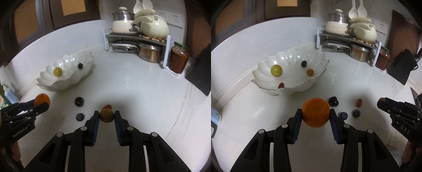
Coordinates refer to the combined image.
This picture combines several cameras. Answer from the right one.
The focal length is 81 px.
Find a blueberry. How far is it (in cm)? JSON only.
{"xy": [304, 63], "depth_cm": 33.1}
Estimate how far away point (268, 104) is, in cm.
22.1
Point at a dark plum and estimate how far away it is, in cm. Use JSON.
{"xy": [333, 101], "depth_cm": 20.9}
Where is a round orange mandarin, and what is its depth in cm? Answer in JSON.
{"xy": [316, 112], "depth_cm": 10.3}
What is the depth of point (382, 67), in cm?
36.5
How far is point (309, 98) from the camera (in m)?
0.240
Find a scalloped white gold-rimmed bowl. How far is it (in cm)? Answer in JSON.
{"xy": [295, 90], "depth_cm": 20.1}
